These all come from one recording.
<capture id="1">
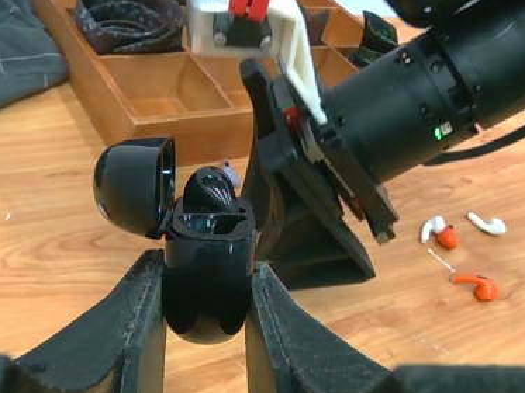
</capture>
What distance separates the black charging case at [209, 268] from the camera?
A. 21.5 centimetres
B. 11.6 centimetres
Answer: B.
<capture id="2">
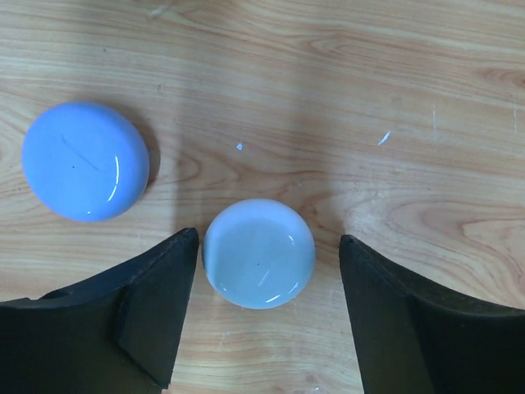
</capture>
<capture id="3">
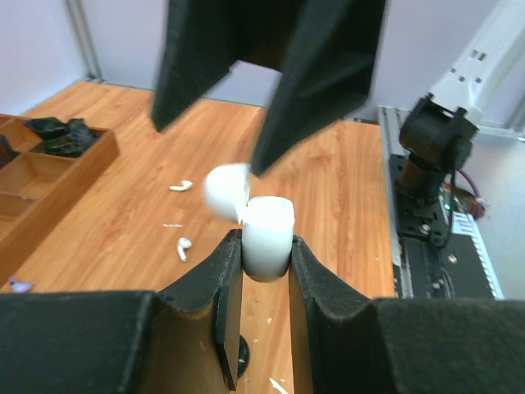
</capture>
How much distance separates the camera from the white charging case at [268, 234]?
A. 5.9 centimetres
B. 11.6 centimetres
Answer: B.
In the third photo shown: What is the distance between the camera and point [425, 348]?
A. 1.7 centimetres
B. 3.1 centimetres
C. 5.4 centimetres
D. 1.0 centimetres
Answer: B.
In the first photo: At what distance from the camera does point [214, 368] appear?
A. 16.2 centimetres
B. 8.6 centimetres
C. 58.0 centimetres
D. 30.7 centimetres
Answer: D.
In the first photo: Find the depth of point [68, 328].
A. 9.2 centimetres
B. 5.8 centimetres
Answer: A.
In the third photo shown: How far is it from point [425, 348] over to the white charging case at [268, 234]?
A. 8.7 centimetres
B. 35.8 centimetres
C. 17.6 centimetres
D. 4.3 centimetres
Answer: A.
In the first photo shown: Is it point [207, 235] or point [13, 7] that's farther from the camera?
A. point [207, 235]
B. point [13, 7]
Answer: B.
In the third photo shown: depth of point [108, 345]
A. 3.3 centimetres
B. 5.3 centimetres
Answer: A.
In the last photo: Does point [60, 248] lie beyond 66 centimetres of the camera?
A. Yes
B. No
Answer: B.
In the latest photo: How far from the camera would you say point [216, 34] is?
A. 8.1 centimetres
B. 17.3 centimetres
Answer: B.
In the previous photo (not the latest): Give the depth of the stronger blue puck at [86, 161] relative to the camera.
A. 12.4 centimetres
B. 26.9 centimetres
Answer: A.
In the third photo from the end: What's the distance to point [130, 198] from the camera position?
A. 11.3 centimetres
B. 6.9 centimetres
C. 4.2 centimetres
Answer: A.
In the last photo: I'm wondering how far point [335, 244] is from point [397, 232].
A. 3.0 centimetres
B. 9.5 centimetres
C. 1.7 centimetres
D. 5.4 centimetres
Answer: B.
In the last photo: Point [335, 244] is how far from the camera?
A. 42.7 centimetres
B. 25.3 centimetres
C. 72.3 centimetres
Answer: A.
